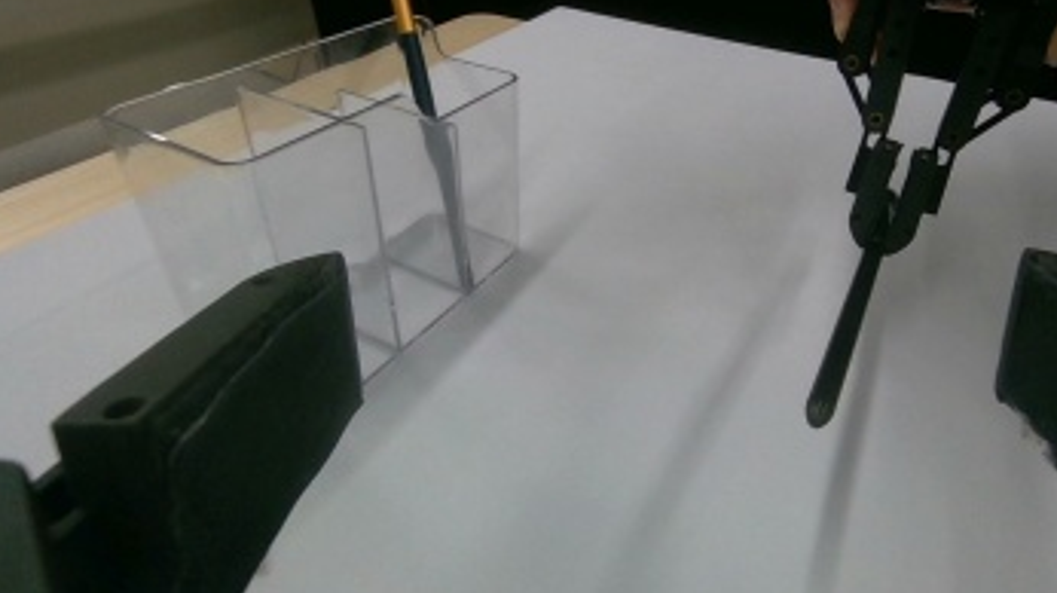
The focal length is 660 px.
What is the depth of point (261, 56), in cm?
166.3
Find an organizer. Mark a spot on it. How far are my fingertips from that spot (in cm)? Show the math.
Where the fingertips would meet: pixel (672, 270), depth ≈ 11.2 cm
Organizer: pixel (285, 160), depth ≈ 17.6 cm
Forward = object depth − fingertip depth = 17.6 − 11.2 = 6.4 cm
Right of the fingertips ≈ -9.7 cm
Down from the fingertips ≈ -2.6 cm
Distance = √(forward² + right² + down²) = √(6.4² + (-9.7)² + (-2.6)²) = 11.9 cm
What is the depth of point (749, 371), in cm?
25.5
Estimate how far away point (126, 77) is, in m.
1.375
